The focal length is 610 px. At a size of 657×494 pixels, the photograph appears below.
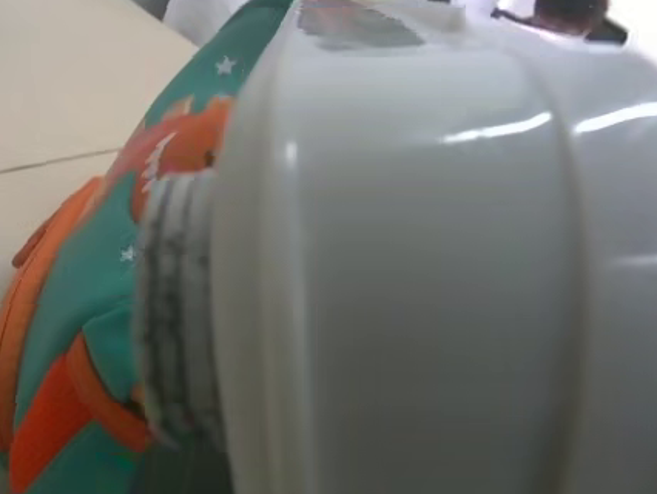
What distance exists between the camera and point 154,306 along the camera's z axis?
1.98 inches

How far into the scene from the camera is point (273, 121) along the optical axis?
0.052m

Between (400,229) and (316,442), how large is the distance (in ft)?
0.058

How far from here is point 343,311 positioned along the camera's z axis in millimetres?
46

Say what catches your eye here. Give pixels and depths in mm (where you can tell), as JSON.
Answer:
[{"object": "white box", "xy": [464, 343], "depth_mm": 47}, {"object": "backpack", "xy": [76, 374]}]

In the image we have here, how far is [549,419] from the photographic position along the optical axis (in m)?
0.048

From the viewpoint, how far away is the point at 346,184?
49 mm

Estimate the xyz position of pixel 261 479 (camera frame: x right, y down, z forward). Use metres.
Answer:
(-0.005, 0.019, 0.049)

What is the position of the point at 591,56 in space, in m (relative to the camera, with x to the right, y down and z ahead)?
(0.025, -0.018, 0.061)

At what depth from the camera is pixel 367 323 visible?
46 millimetres

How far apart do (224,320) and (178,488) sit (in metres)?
0.025

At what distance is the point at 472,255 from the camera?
4.8 cm

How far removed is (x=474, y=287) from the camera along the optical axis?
0.047 m

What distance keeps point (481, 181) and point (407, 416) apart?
2.0cm
